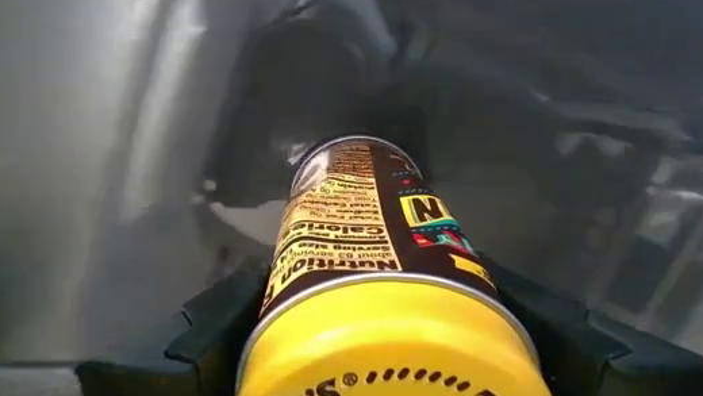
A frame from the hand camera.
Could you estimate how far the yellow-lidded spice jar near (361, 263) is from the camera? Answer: The estimated depth of the yellow-lidded spice jar near (361, 263) from the camera is 2.8 in.
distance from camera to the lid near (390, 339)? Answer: The z-distance from the camera to the lid near (390, 339) is 2.3 in.
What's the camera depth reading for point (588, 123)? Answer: From where the picture was taken, point (588, 123) is about 7.1 in away.
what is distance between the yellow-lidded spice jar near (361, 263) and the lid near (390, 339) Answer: A string stretched from the yellow-lidded spice jar near (361, 263) to the lid near (390, 339) would measure 0.6 in.
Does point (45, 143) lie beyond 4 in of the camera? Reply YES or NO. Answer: YES
